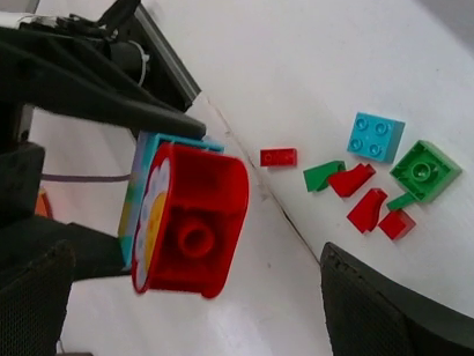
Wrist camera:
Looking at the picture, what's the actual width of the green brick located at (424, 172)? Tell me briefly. 3.6 cm wide.
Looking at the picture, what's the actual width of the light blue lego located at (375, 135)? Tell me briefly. 3.6 cm wide.
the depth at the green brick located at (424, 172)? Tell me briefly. Close to 32.0 cm.
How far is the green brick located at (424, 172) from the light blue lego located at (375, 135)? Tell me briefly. About 4.5 cm.
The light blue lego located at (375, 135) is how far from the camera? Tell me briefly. It's about 34.0 cm away.
